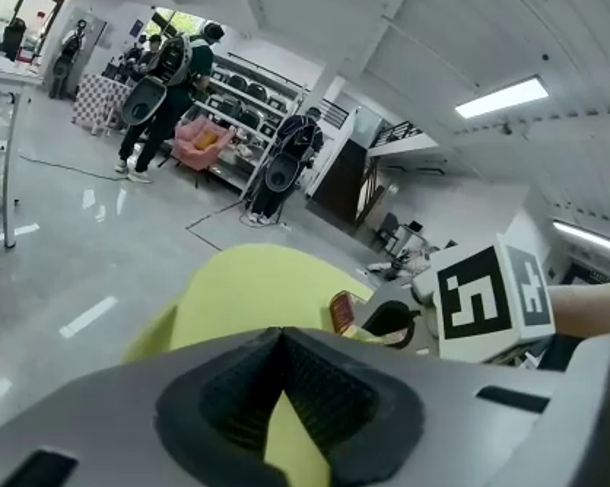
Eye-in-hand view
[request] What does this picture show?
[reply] A tilted wide-angle view from a gripper over a yellow-green surface, in a bright workshop-like room with people, shelves and a pink armchair in the background.
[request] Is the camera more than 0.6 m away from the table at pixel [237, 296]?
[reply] no
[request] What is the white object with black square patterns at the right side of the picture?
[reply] A cube-like block with printed markers
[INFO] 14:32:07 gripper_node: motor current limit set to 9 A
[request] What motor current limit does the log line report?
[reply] 9 A
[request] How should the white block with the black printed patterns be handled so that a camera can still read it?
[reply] Keep its printed faces clean and uncovered
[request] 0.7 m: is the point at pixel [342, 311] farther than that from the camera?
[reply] no
